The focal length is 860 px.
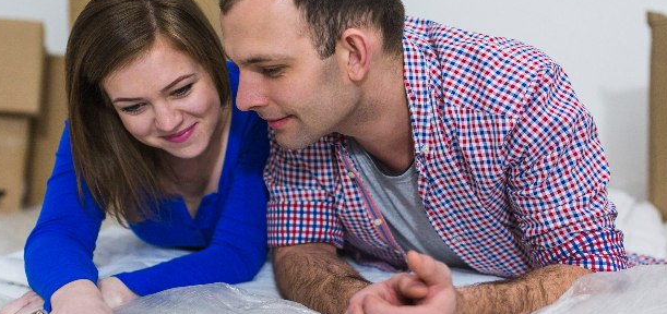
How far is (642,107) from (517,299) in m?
1.50

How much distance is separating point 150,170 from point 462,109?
1.74ft

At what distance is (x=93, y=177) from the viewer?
1.34 m

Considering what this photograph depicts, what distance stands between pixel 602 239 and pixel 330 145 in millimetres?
429

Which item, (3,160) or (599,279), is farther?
(3,160)

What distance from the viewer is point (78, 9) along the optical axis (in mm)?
2368

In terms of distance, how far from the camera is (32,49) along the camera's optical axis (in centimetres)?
245

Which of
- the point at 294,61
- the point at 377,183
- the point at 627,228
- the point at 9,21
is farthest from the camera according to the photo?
the point at 9,21

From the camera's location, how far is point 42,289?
118cm

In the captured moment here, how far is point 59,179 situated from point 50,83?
1323 millimetres

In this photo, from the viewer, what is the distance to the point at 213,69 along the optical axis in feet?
4.39

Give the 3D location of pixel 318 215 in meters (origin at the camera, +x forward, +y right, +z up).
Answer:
(1.40, -0.03, -0.09)

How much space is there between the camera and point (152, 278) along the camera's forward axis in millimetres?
1275

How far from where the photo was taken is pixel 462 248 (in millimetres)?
1417

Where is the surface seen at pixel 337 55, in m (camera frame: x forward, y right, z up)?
(1.15, 0.01, 0.14)

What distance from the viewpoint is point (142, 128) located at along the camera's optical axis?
4.20 feet

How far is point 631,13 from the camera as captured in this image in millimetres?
2401

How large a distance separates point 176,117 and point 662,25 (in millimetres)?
1304

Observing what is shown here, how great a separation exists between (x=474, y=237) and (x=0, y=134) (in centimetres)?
166

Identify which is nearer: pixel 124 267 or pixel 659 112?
pixel 124 267

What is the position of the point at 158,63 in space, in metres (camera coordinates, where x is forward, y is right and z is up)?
(1.24, -0.25, 0.14)

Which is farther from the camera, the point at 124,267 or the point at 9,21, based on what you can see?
the point at 9,21

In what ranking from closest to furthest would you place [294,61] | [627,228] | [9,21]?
[294,61], [627,228], [9,21]
